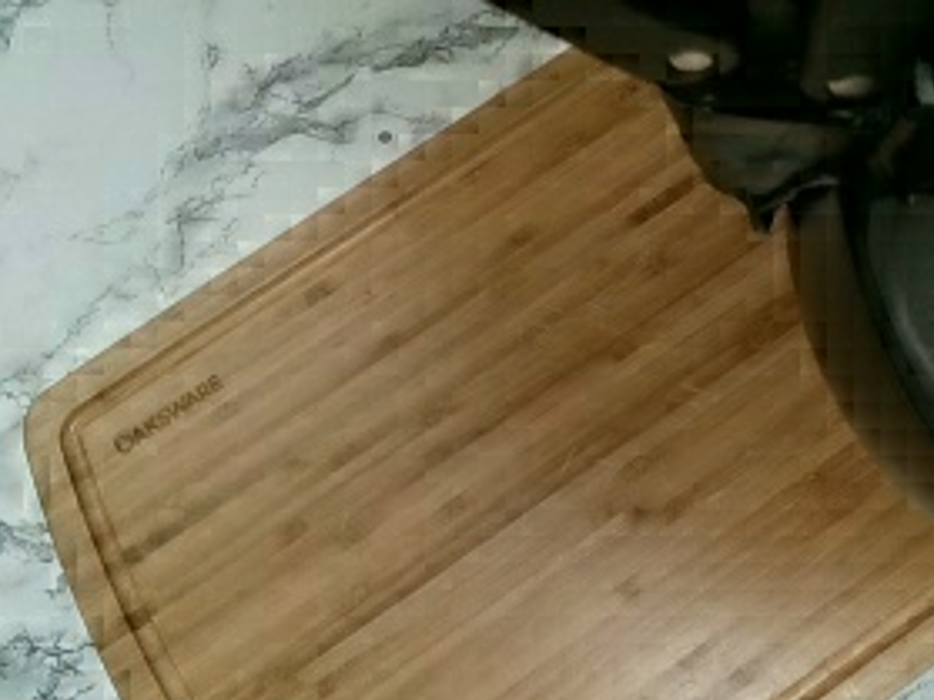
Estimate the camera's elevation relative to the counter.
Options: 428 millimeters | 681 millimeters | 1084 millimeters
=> 428 millimeters
